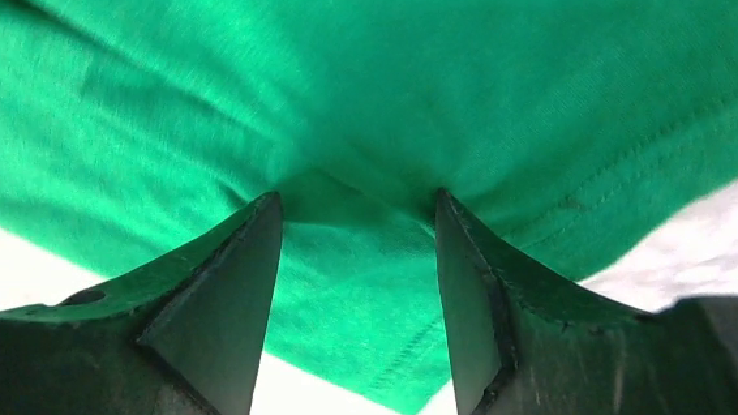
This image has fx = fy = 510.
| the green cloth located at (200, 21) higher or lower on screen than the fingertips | higher |
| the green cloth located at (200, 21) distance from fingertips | 6.5 centimetres |
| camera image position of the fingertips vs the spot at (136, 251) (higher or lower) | higher |
